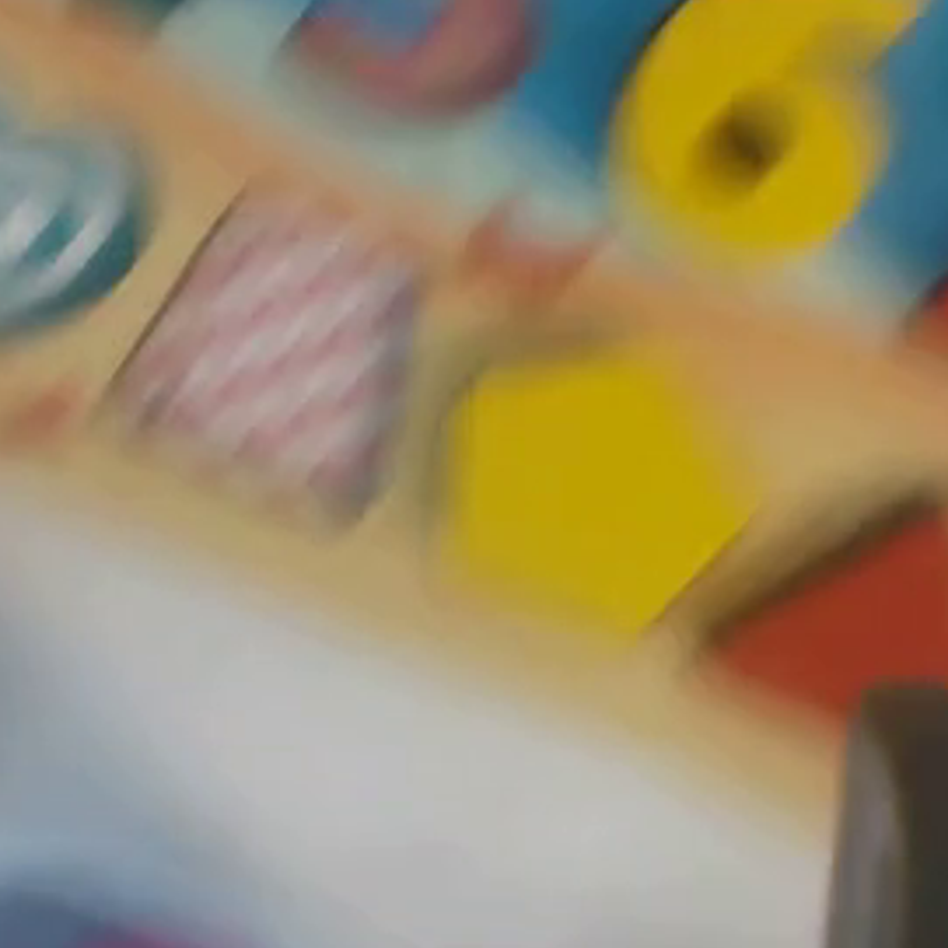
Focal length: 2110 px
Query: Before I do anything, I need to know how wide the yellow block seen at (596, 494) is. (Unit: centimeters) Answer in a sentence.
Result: I'd say 3.6cm.
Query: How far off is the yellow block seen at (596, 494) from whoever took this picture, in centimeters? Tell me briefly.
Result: 25.9cm or so.
